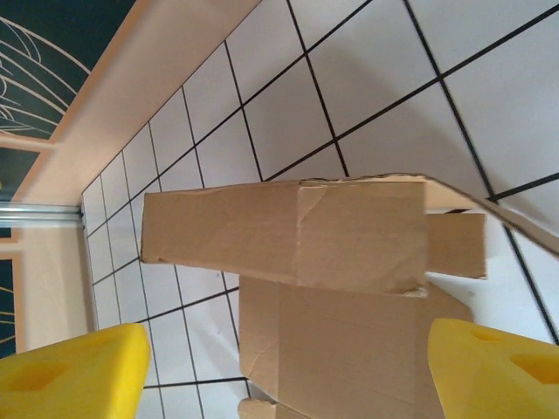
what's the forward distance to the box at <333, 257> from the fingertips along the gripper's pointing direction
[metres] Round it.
around 0.06 m

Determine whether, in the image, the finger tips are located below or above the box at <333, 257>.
below

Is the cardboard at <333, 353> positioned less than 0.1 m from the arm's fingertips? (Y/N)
N

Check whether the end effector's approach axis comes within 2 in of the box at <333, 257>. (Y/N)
Y

